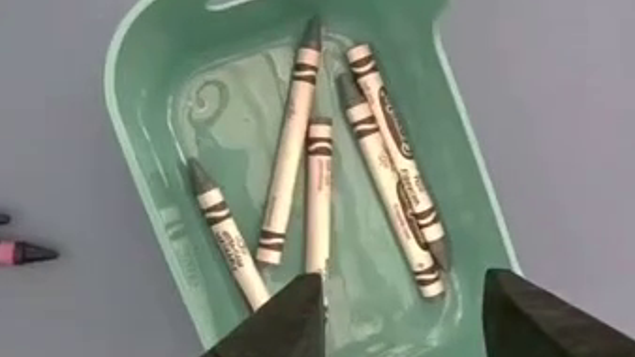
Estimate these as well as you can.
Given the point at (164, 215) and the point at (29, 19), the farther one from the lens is the point at (29, 19).
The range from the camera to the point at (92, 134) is 22 cm.
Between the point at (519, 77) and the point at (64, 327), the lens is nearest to the point at (64, 327).
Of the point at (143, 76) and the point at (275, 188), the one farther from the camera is the point at (275, 188).
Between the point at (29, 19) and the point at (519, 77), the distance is 18 cm.
